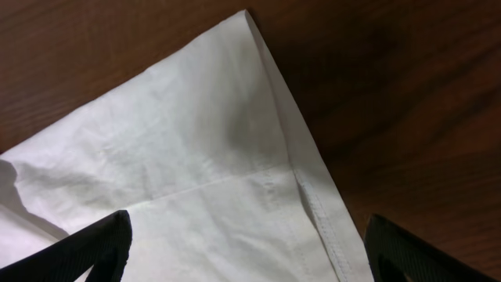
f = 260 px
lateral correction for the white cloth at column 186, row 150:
Left.
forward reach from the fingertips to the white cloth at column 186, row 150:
3.6 inches.
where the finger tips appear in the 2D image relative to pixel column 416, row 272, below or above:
Above.
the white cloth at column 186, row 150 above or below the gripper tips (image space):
Above.
